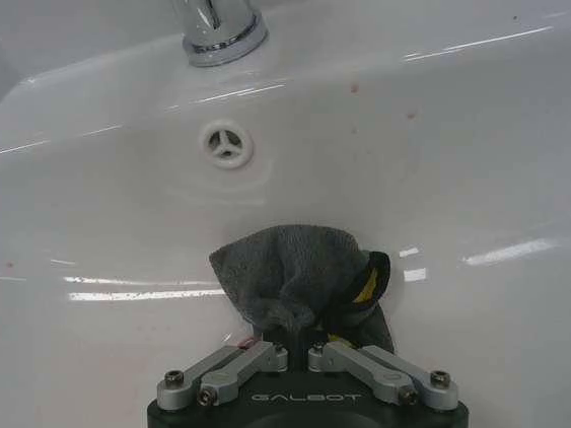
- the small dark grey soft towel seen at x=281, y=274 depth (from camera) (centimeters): 21
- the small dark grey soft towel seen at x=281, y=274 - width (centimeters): 6
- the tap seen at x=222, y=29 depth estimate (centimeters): 21
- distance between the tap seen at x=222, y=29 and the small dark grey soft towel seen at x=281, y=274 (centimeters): 13
